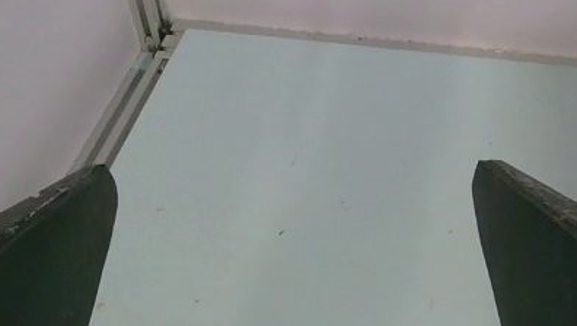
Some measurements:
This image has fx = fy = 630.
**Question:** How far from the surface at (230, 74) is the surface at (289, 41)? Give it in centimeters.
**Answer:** 7.8 centimeters.

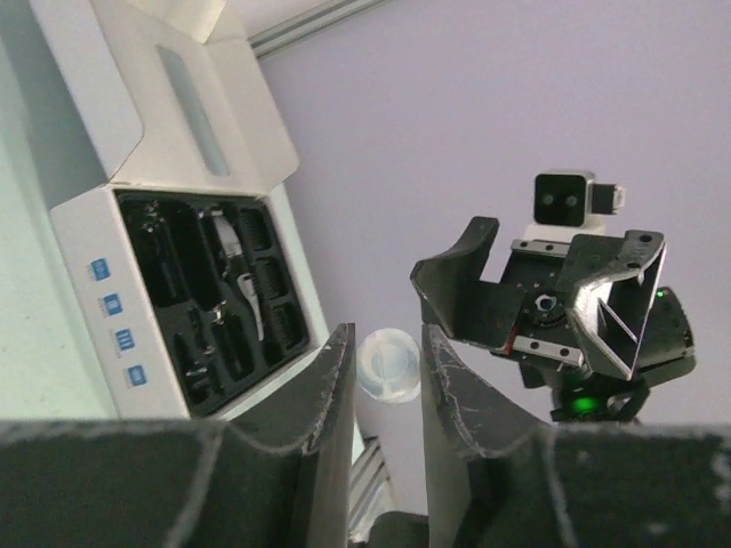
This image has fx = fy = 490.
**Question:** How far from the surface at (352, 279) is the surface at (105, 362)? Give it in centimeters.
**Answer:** 50.2 centimeters.

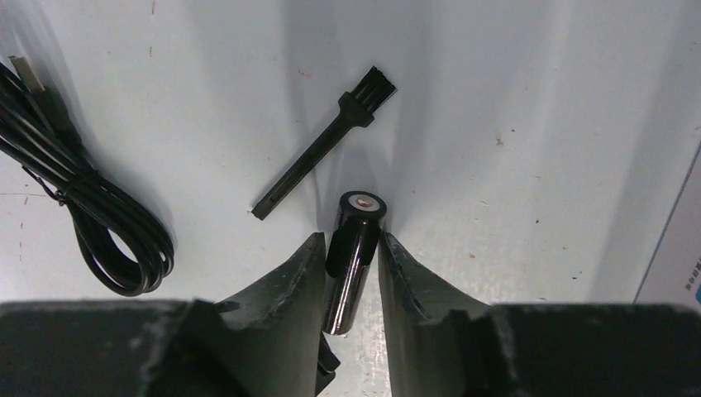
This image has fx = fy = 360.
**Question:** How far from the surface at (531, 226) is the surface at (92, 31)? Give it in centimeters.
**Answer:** 18.0 centimeters.

